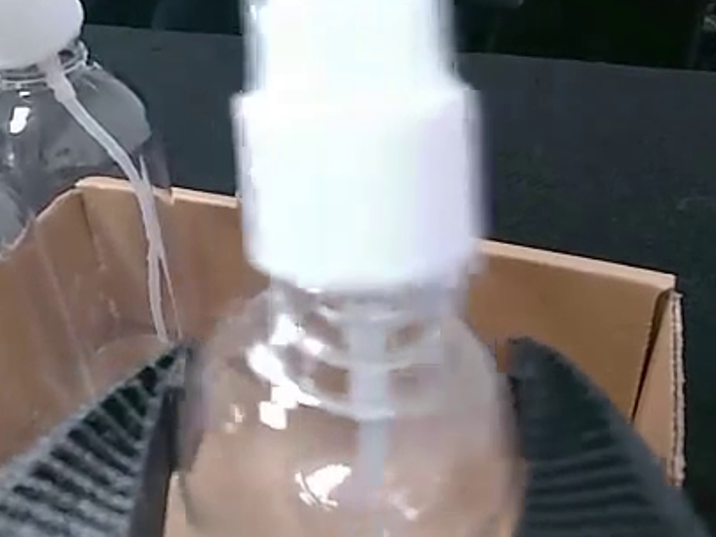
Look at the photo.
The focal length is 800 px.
### Seen from the camera, which is farther off, pixel <674, 318> or pixel <580, 2>? Answer in a sentence.
Pixel <580, 2> is more distant.

### With pixel <53, 483> as zero, what's the depth of pixel <614, 122>, in centimetres? Tell me briefly.
22.3 cm behind.

### Looking at this photo, is pixel <700, 265> or pixel <71, 9> farther from where the picture was taken? Tell me briefly.
Probably pixel <700, 265>.

### I'd like the distance from the camera to pixel <667, 136>. Use centimetres. Tell me briefly.
30.8 cm or so.

